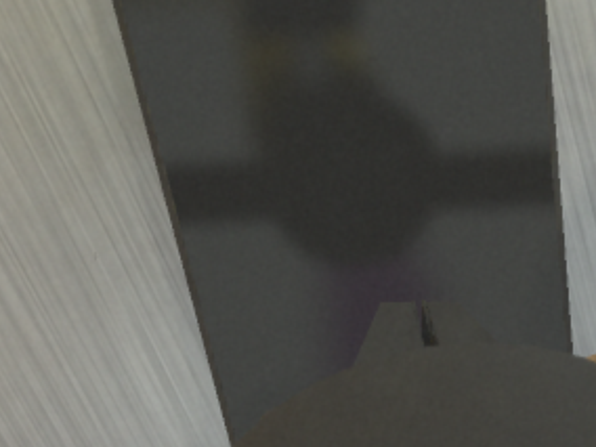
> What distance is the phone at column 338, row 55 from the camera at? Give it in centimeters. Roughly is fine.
14 cm
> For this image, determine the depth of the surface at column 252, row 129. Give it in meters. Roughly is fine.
0.14 m
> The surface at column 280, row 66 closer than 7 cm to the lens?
no
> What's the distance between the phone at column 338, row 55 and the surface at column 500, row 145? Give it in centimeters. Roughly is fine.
4 cm
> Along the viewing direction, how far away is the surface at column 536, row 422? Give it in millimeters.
50 mm
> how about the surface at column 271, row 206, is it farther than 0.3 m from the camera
no
